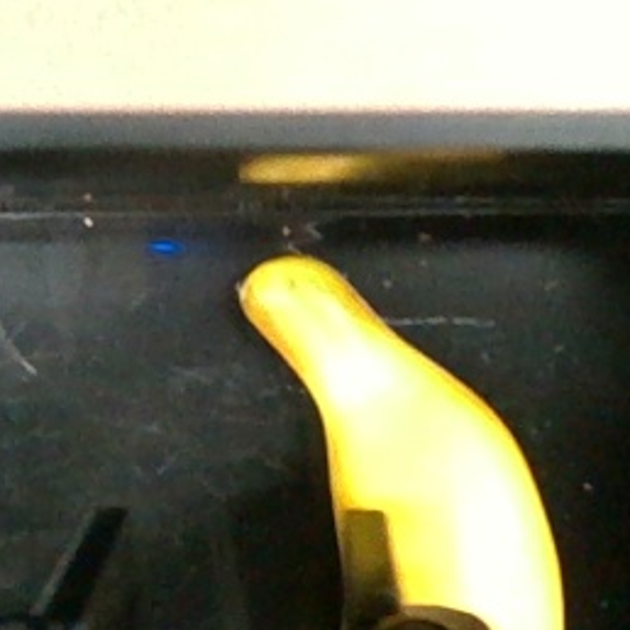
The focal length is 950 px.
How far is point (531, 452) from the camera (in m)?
0.193
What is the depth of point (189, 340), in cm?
18.5
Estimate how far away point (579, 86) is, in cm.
19.4
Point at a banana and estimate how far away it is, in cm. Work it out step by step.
Pixel: (421, 452)
Opposite edges: (340, 510), (485, 403)
Apparent span = sqrt((485 - 340)**2 + (510 - 403)**2) = 180 px
Actual span ~ 3.1 cm
Distance = focal length * actual span / apparent span = 950 * 3.1 / 180 = 16.4 cm
